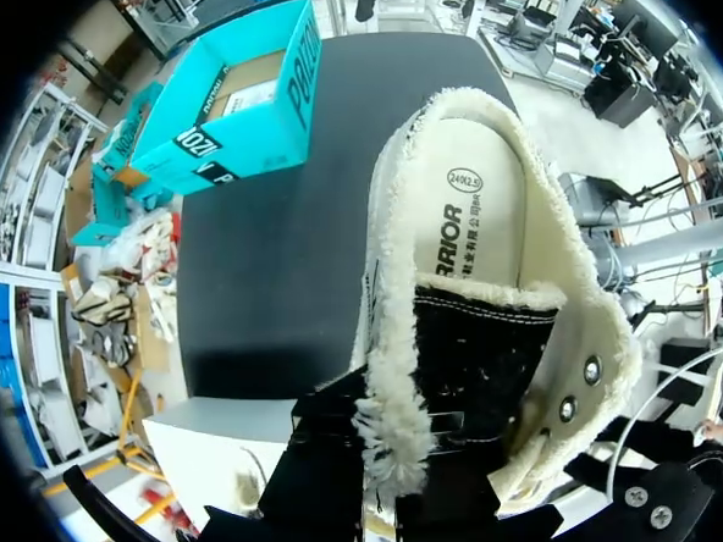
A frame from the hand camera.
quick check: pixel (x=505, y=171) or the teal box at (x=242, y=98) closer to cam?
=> Pixel (x=505, y=171).
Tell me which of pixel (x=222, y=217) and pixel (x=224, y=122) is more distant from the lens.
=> Pixel (x=222, y=217).
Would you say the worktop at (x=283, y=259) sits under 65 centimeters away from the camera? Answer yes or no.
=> Yes.
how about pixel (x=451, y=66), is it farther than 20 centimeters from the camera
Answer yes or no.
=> Yes.
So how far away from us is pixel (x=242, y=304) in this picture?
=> 36.9 centimeters.
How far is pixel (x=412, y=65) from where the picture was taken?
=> 41.6 centimeters.
